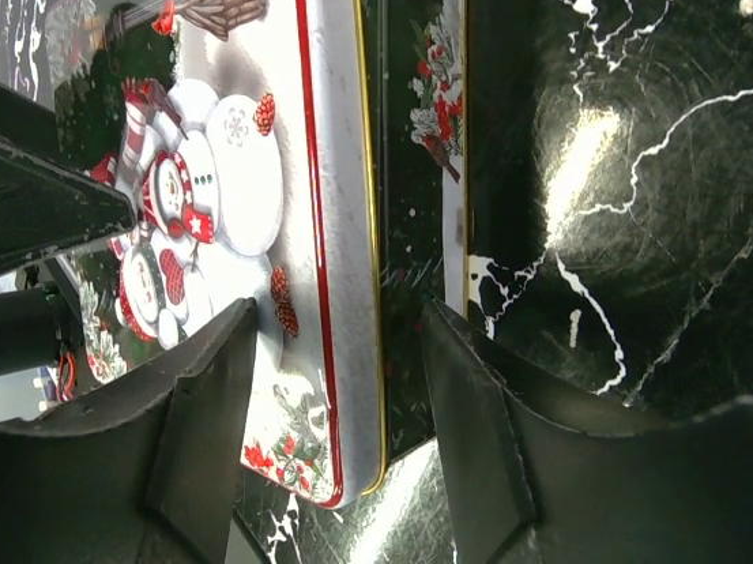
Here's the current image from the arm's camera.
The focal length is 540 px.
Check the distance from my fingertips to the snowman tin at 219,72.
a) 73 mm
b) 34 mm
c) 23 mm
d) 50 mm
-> a) 73 mm
